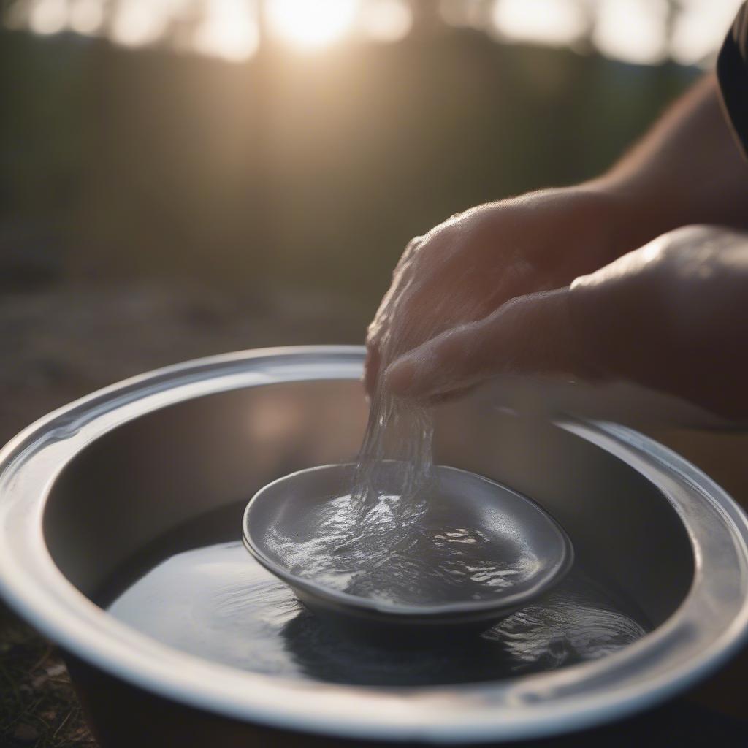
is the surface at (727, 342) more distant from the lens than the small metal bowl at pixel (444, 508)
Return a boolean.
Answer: false
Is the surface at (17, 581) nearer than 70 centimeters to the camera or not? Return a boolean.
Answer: true
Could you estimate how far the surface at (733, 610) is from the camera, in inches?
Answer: 14.7 inches.
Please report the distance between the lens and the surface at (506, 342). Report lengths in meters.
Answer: Looks like 0.417 meters.
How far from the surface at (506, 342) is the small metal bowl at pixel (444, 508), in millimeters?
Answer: The distance is about 107 millimeters.
